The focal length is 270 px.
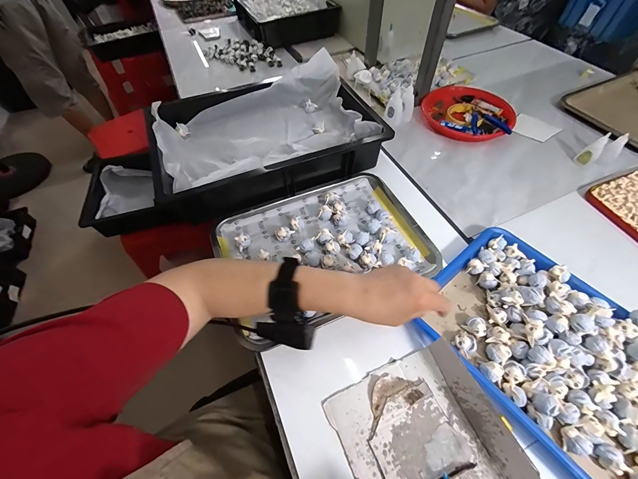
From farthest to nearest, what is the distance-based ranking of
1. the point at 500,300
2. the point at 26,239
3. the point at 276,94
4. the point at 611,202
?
the point at 26,239, the point at 276,94, the point at 611,202, the point at 500,300

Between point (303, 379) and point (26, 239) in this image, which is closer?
point (303, 379)

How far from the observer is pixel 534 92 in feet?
2.436

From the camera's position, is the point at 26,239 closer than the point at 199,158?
No

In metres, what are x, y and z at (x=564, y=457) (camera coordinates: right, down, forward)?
(0.266, 0.236, 0.297)

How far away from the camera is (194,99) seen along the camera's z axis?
2.201ft

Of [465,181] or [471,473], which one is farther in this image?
[465,181]

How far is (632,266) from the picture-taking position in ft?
1.499

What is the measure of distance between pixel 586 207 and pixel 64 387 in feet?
2.528

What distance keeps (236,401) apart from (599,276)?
25.03 inches

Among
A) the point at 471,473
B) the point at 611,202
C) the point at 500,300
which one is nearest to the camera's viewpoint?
the point at 471,473

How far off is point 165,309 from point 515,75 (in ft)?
3.415

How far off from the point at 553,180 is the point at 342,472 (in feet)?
2.100

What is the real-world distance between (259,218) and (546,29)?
2.305 meters

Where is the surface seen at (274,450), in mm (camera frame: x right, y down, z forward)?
(-66, 310, 404)

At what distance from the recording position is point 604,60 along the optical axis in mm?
1552

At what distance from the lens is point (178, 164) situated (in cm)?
56.0

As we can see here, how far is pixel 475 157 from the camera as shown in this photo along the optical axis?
60.3 centimetres

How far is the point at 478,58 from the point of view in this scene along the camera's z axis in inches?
33.50

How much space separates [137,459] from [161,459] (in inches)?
0.73

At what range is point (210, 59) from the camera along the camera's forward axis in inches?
44.05

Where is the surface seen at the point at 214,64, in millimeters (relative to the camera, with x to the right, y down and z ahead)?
(-422, -706, 1105)

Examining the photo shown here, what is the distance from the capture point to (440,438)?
328mm
